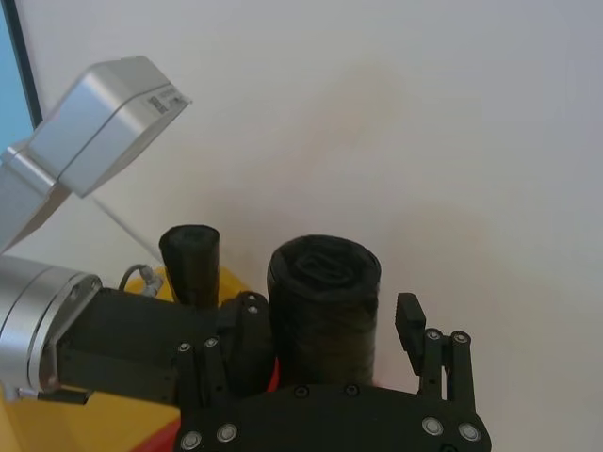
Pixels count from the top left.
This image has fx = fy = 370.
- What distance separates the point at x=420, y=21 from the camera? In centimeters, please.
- 22.3cm.
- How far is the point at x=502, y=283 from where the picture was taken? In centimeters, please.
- 23.9cm.
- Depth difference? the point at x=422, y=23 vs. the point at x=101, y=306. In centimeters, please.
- 4.0cm.
